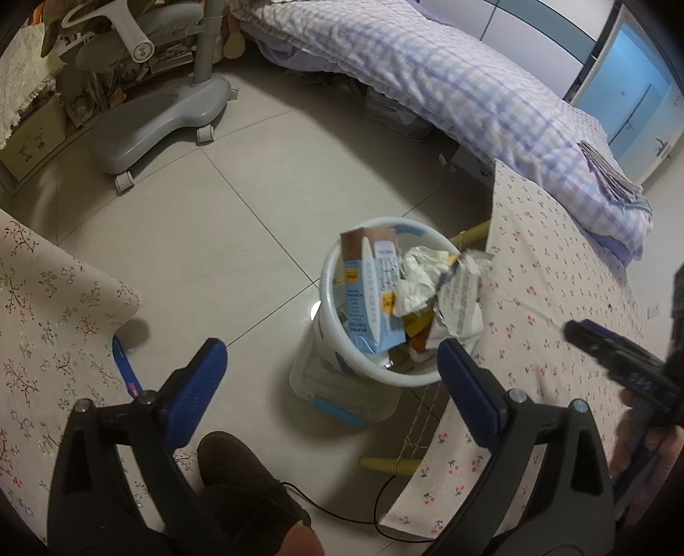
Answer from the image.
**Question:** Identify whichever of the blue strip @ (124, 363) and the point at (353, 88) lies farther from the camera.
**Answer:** point at (353, 88)

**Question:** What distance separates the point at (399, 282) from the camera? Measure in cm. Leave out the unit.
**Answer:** 24.1

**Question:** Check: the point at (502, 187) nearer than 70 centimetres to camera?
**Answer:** Yes.

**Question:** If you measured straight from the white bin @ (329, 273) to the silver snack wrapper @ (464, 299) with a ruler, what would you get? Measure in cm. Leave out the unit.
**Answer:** 13.3

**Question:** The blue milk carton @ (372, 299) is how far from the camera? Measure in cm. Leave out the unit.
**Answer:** 23.3

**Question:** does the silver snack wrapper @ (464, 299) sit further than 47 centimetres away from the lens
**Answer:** No.

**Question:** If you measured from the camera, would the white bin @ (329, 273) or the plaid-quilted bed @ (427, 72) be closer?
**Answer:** white bin

